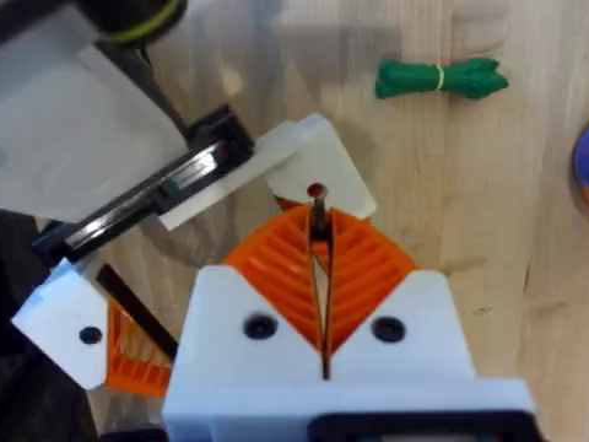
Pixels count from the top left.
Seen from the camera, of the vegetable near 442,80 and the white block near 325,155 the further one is the vegetable.
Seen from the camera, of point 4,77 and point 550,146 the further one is point 550,146.
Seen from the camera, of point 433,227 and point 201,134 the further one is point 433,227.
